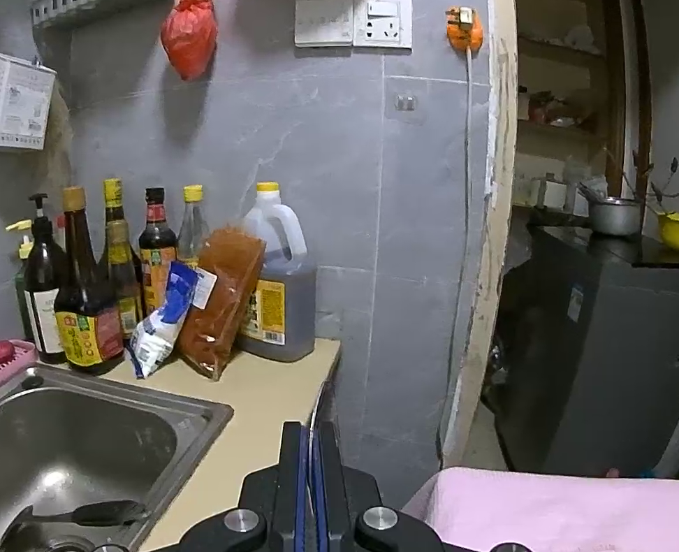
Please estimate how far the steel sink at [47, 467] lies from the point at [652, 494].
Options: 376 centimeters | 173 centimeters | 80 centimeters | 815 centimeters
80 centimeters
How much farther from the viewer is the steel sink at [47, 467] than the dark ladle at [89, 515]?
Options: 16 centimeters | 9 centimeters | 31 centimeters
16 centimeters
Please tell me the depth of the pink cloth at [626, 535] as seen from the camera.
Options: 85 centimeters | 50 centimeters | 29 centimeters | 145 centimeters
29 centimeters
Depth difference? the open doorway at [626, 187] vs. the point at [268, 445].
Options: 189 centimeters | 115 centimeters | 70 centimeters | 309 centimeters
115 centimeters
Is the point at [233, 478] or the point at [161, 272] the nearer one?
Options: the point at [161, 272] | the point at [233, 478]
the point at [233, 478]
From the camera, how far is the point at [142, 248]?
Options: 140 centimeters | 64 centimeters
64 centimeters
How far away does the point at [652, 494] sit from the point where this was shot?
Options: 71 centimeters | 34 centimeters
34 centimeters
